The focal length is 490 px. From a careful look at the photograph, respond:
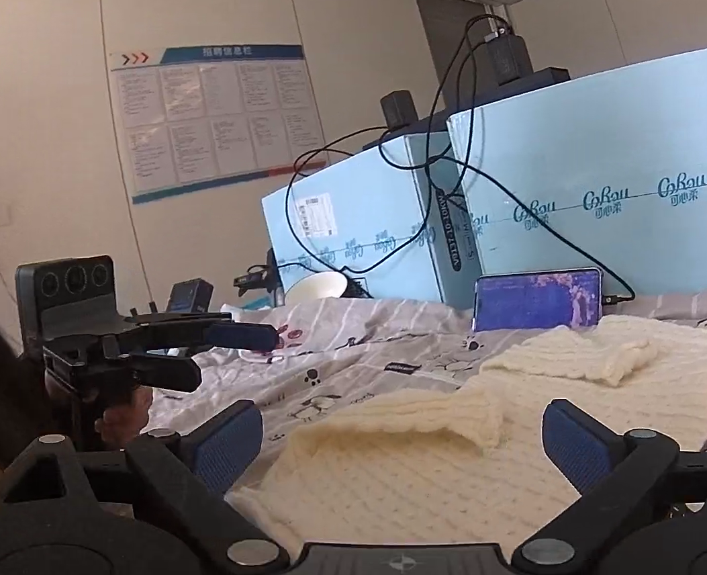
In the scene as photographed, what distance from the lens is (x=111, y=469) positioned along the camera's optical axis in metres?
0.077

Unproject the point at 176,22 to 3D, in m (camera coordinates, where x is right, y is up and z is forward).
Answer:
(-0.966, 1.392, 2.284)

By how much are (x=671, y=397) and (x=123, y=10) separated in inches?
108.09

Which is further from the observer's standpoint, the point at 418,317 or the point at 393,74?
the point at 393,74

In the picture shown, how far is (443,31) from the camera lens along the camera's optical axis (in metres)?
3.579

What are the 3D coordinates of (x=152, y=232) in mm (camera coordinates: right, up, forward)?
(-940, 252, 2205)

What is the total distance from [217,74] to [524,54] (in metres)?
2.230

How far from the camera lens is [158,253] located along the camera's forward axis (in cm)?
221.1

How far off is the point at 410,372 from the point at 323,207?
43.1cm

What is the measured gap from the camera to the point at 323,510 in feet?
0.885

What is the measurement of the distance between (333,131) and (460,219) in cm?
233.1

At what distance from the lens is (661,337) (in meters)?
0.361

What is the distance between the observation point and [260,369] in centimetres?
67.0

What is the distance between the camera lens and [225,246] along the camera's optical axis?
7.976ft

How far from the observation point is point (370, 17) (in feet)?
10.228

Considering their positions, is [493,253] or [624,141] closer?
[624,141]

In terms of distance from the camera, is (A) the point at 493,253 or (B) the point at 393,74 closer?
(A) the point at 493,253

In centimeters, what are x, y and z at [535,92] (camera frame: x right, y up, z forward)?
(20.2, 22.2, 51.0)

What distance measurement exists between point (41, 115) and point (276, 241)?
1.684 metres

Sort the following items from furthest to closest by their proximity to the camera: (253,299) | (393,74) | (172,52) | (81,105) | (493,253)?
(393,74) → (172,52) → (81,105) → (253,299) → (493,253)

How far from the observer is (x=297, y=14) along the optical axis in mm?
2745

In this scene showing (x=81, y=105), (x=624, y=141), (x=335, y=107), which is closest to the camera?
(x=624, y=141)

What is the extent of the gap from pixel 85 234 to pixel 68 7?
117.7 centimetres
